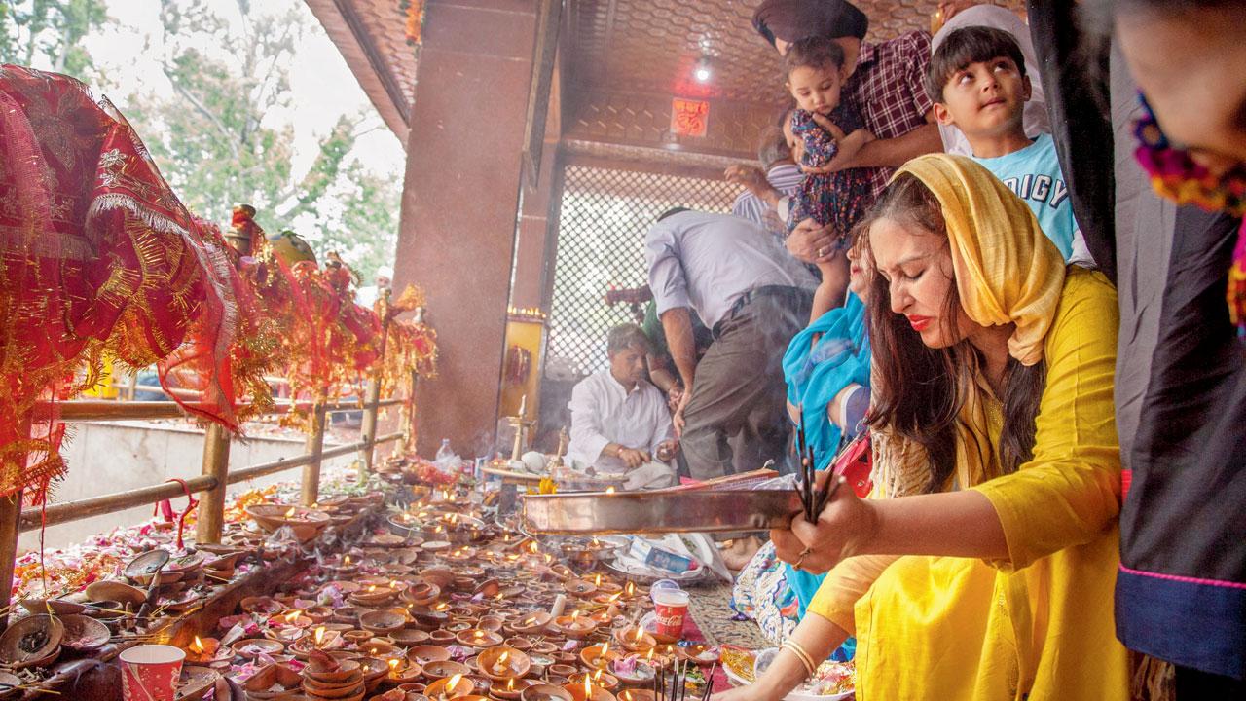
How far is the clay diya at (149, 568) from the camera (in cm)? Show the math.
Opposite edges: (129, 581), (164, 549)
Actual size ≈ 14.7 cm
Size in pixels = √((164 − 129)² + (581 − 549)²) = 47 px
Focal length ≈ 720 px
Distance from the camera = focal length × actual size ÷ size in pixels = 720 × 14.7 ÷ 47 = 225.2 cm
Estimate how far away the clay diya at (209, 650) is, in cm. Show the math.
Opposite edges: (184, 650), (233, 652)
Actual size ≈ 14.6 cm
Size in pixels = √((233 − 184)² + (652 − 650)²) = 49 px
Distance from the camera = focal length × actual size ÷ size in pixels = 720 × 14.6 ÷ 49 = 214.5 cm
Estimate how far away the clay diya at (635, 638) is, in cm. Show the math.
Opposite edges: (616, 639), (656, 639)
Actual size ≈ 14.6 cm
Size in pixels = 656 − 616 = 40 px
Distance from the camera = focal length × actual size ÷ size in pixels = 720 × 14.6 ÷ 40 = 262.8 cm
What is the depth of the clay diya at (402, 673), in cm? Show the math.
Opposite edges: (388, 671), (422, 671)
Actual size ≈ 10.4 cm
Size in pixels = 422 − 388 = 34 px
Distance from the camera = focal length × actual size ÷ size in pixels = 720 × 10.4 ÷ 34 = 220.2 cm
